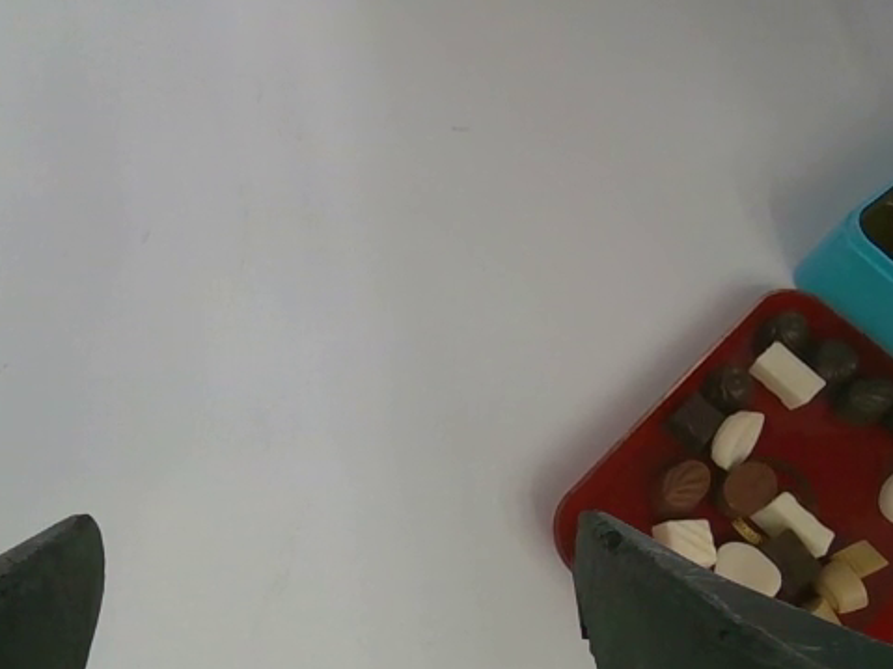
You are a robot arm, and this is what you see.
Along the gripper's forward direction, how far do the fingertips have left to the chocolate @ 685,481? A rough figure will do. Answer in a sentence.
Moving straight along its axis, the tool tip reaches the level of the chocolate @ 685,481 after 17 centimeters.
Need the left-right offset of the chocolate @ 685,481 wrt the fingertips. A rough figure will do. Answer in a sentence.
The side-to-side move that centers the gripper on the chocolate @ 685,481 is 18 centimeters to the right.
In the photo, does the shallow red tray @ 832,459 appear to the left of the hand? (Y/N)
N
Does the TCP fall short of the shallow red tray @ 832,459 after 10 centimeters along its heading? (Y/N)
Y
